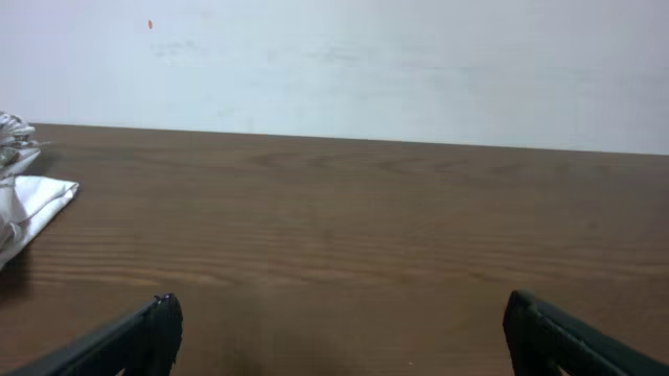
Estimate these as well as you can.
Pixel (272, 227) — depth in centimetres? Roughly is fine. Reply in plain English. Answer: In camera coordinates, pixel (272, 227) has a depth of 39 cm.
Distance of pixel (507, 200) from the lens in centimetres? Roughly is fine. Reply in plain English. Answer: From the lens, pixel (507, 200) is about 49 cm away.
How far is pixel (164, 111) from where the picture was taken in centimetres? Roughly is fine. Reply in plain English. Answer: By my estimate, pixel (164, 111) is 57 cm from the camera.
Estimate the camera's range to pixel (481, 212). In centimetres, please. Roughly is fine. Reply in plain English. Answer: Looking through the camera, pixel (481, 212) is about 46 cm away.
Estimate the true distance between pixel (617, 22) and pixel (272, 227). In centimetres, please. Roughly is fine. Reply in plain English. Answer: The straight-line distance between pixel (617, 22) and pixel (272, 227) is 68 cm.
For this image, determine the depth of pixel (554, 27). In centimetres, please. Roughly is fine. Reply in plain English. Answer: Seen from the camera, pixel (554, 27) lies at a depth of 58 cm.
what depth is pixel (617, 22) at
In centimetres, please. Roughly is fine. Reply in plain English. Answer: From the lens, pixel (617, 22) is about 58 cm away.
